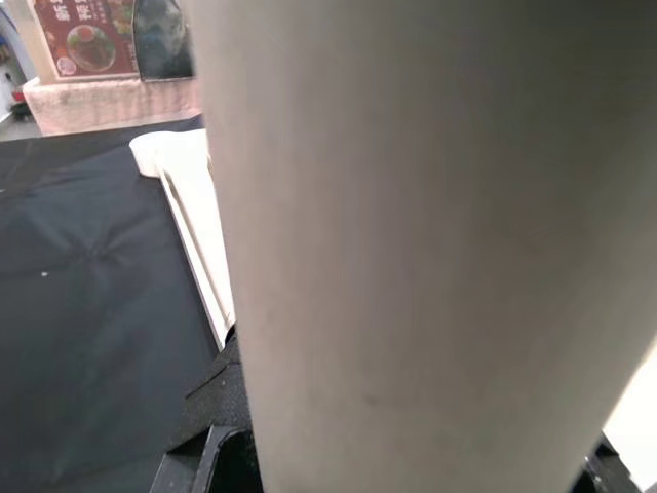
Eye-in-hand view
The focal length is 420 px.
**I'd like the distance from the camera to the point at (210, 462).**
6.2 centimeters

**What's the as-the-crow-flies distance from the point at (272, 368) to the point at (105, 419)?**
21.2 centimeters

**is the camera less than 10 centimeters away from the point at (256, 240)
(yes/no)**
Yes

